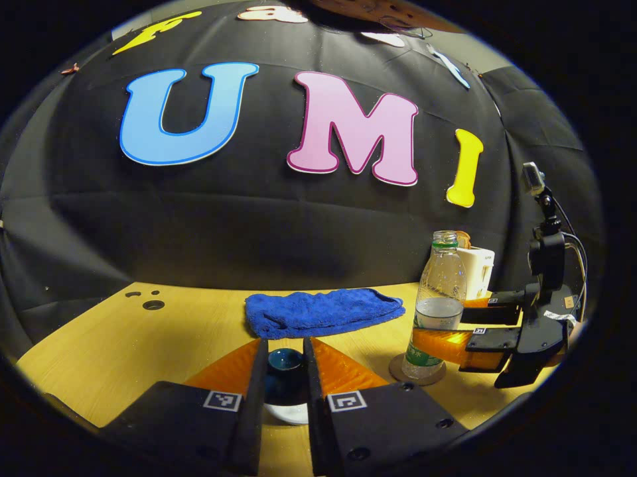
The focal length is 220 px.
**Could you estimate how far the folded blue towel at (320, 311) is from the camera?
A: 41 centimetres
B: 24 centimetres
C: 8 centimetres
D: 14 centimetres**
A: 41 centimetres

**Which has the larger depth value, the dark blue teacup lid at (284, 366) or the bottle at (440, 305)?
A: the bottle
B: the dark blue teacup lid**
A: the bottle

**Give me the depth of the wooden table at (141, 351).
A: 8 centimetres
B: 20 centimetres
C: 5 centimetres
D: 13 centimetres**
B: 20 centimetres

**Ranking pixel (311, 381) and pixel (189, 243) by distance from the camera, which comes out farther?
A: pixel (189, 243)
B: pixel (311, 381)**
A: pixel (189, 243)

**Find the depth of pixel (137, 234).
A: 39 centimetres
B: 18 centimetres**
A: 39 centimetres

**please estimate depth for pixel (366, 168)
A: 49 centimetres
B: 33 centimetres**
A: 49 centimetres

**What's the camera depth reading for pixel (332, 97)?
A: 40 centimetres
B: 19 centimetres**
A: 40 centimetres

